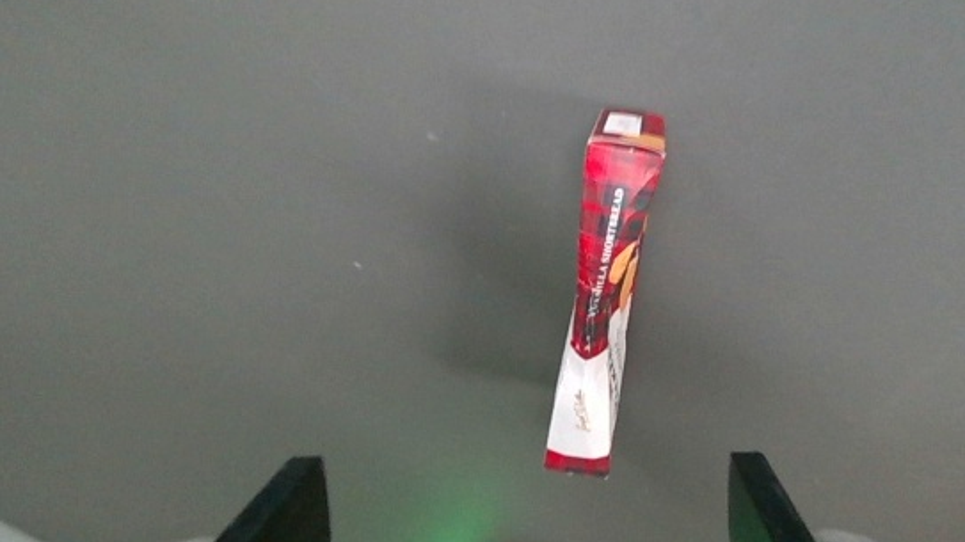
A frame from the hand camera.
the red cookie box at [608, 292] L/R of the gripper ... Right.
fingertips to the red cookie box along approach axis ... 21.8 cm.
